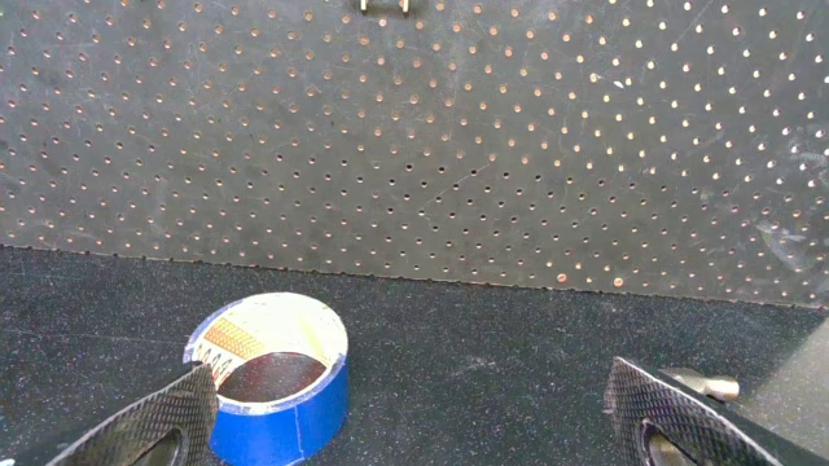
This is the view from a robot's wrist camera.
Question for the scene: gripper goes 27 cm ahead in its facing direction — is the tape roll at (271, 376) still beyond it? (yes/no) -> no
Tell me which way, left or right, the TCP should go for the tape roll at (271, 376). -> left
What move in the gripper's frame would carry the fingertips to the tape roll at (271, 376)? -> 9.6 cm to the left, then 13.9 cm down, then 12.7 cm forward
